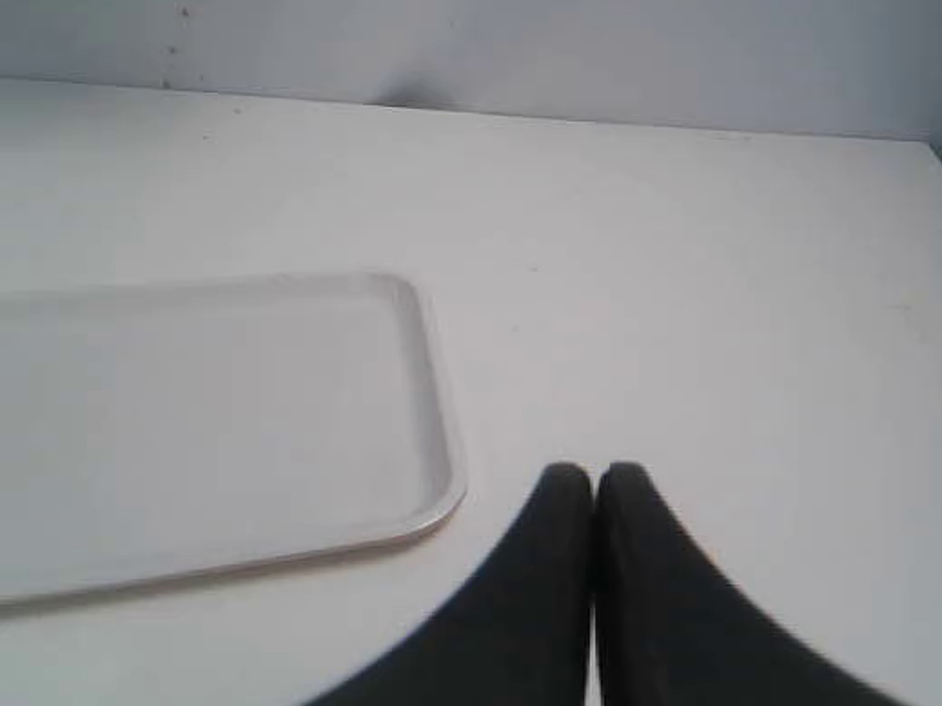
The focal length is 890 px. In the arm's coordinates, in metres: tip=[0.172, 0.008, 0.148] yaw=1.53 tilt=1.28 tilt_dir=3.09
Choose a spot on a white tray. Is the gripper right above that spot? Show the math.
White tray: pixel (220, 418)
Where the gripper would land: below the picture
Error right in the picture ≈ -0.143 m
Error up in the picture ≈ 0.210 m
Picture right, in the arm's axes = (cos(yaw), sin(yaw)) = (cos(1.53), sin(1.53)) = (0.041, 0.999)
Picture up, in the arm's axes = (-sin(yaw), cos(yaw)) = (-0.999, 0.041)
Move = error right × picture right + error up × picture up = -0.143 × (0.041, 0.999) + 0.210 × (-0.999, 0.041) = (-0.216, -0.134) m
Goal = tip + move = (0.172, 0.008) + (-0.216, -0.134) = (-0.044, -0.126) m
Distance to move = √((-0.216)² + (-0.134)²) = 0.254 m
Lined up (within 0.02 m)? 0.254 ≥ 0.02, so no
